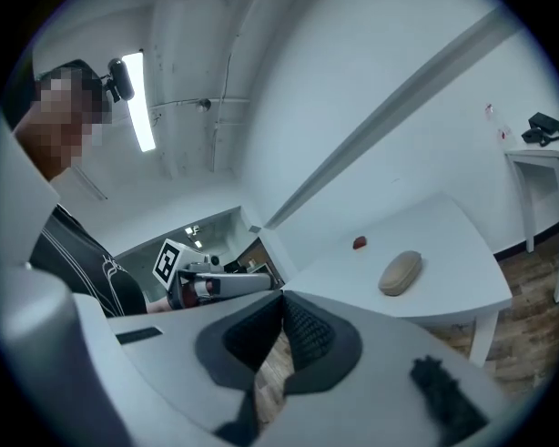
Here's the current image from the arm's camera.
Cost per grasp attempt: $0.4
How far away from the viewer does the tan case seen at (401, 272) sit? Answer in metres. Tell me briefly.

About 0.25 metres.

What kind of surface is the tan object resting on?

A white tabletop.

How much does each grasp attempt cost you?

Each grasp attempt costs $0.4.

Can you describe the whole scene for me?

My gripper's dark jaws are in the foreground, pointing towards a white table that holds a tan oblong case and a small reddish-brown object. A person in a dark top with light stripes is on the left, near a device with a black-and-white square marker. The room has white walls, a bright ceiling light and a wood-look floor, with another white table at the right edge.

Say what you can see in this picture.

A wide-angle view past dark gripper jaws shows a white table with a tan, rounded case and a small reddish-brown item on it, with a person at the left.

